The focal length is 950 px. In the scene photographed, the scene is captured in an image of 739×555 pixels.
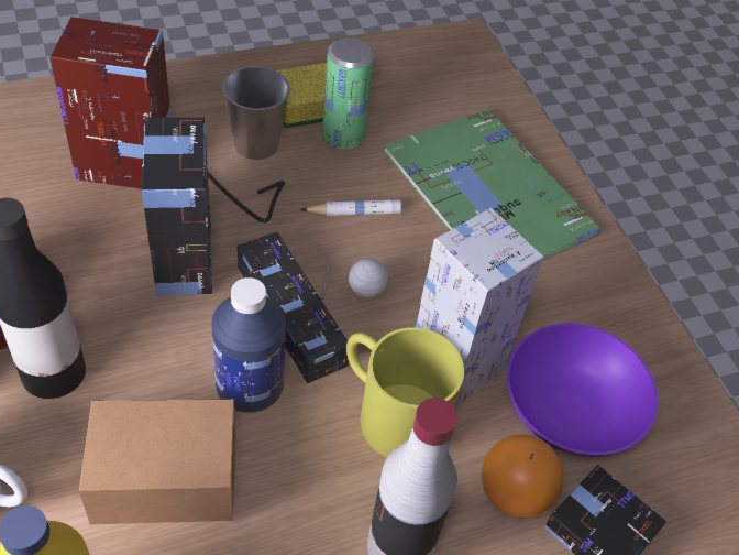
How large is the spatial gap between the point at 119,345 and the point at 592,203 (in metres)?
0.577

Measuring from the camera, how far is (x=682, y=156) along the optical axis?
239.7 centimetres

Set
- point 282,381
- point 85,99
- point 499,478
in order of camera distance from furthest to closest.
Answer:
point 85,99 > point 282,381 > point 499,478

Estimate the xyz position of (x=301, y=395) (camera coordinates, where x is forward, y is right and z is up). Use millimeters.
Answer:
(947, -67, -117)

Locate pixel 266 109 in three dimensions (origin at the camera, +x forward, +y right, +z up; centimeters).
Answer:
(107.2, -11.5, 18.8)

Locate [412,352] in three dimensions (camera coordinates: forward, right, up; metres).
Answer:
(0.916, 0.042, -0.073)

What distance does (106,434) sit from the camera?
82.8 centimetres

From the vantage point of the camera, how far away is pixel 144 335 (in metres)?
0.976

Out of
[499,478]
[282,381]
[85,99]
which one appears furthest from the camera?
[85,99]

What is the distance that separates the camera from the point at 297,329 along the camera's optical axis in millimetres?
949

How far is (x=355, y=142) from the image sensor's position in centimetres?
116.0

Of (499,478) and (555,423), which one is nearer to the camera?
(499,478)

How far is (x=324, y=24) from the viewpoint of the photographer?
8.515 feet

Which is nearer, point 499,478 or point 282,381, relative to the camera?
point 499,478

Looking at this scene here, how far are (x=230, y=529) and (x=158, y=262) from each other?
0.277 metres

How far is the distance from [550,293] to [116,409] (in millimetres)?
484

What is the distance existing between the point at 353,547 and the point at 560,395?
26.8 centimetres

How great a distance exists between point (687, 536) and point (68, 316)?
607 millimetres

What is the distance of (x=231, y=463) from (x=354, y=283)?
0.260 meters

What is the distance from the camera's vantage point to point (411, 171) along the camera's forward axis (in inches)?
45.02

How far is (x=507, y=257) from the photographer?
82.7cm

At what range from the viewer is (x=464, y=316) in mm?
851
